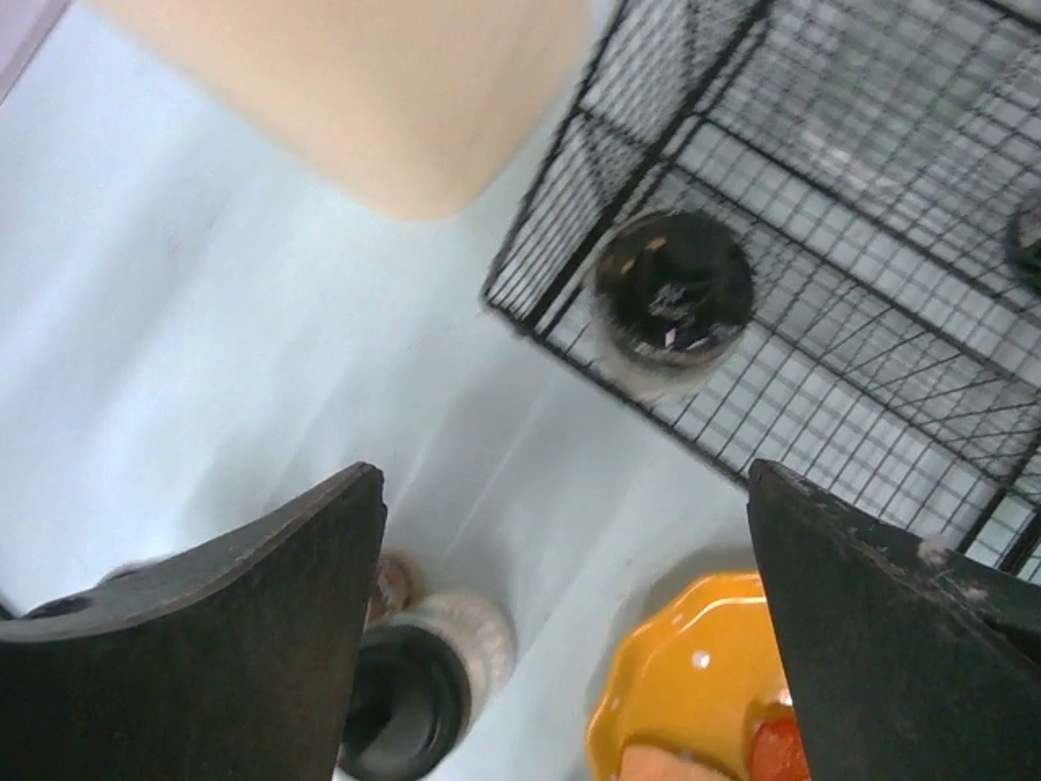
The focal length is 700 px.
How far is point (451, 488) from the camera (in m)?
0.397
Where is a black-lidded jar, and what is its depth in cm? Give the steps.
Pixel: (674, 269)
Opposite edges: (595, 309), (753, 301)
Size in the image = sqrt((753 - 595)**2 + (309 - 301)**2) = 158 px
Real size ~ 5.5 cm
Depth = focal length * real size / size in the image = 700 * 5.5 / 158 = 24.4 cm
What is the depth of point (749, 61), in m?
0.376
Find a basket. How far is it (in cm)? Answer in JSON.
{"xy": [1023, 422], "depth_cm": 35.4}
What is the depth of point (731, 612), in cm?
35.7
